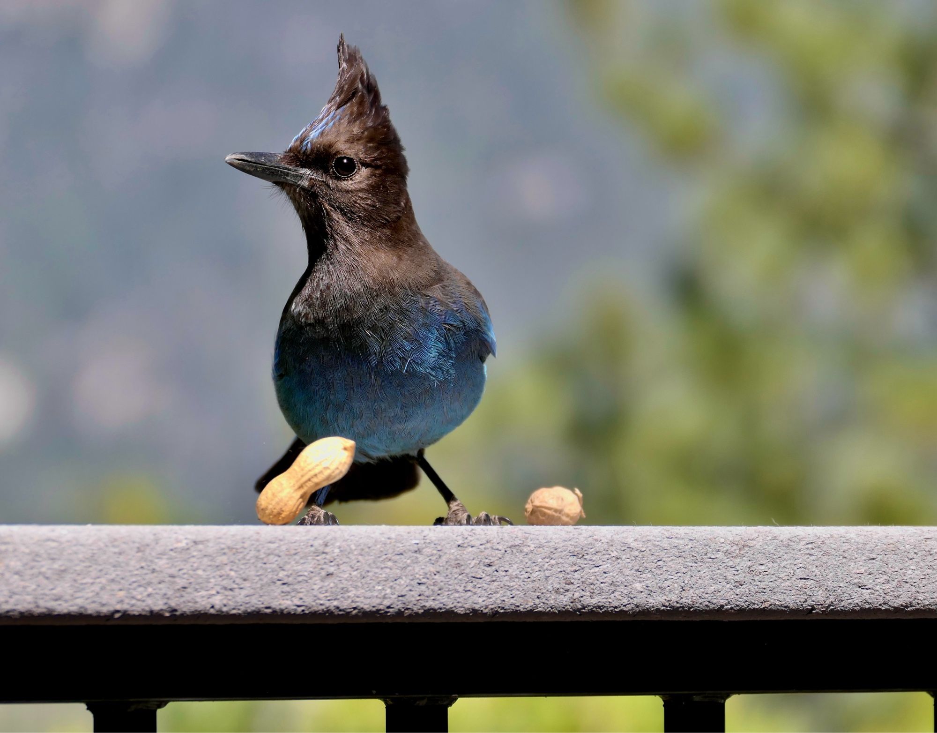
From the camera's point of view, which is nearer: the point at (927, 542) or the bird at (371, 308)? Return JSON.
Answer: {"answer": "point at (927, 542)"}
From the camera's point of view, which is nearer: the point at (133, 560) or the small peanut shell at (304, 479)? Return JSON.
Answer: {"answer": "point at (133, 560)"}
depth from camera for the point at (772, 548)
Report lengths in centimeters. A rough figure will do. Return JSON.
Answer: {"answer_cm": 45}
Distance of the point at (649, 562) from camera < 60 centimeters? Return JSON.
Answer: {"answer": true}
